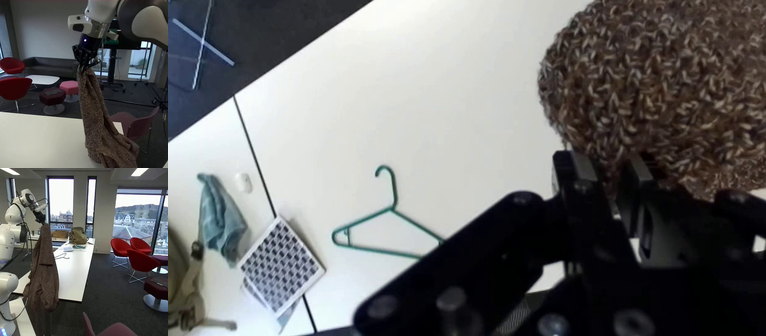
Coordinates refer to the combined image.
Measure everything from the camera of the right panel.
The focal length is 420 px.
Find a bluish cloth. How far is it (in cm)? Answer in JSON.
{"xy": [221, 219], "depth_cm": 127.8}
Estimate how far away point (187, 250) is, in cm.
145.7
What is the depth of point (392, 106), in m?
0.990
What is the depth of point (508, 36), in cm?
84.5
